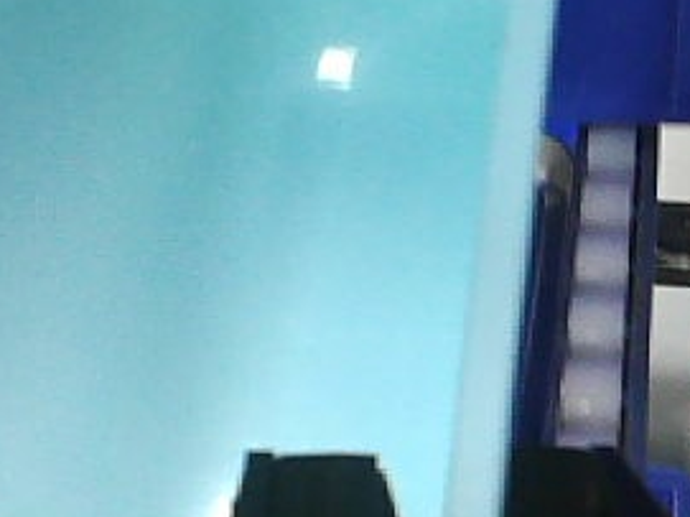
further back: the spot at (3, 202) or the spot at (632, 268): spot at (632, 268)
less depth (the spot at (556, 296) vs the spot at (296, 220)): spot at (296, 220)
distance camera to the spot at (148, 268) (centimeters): 21.2
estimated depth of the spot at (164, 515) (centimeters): 20.7
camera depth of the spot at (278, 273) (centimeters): 20.8
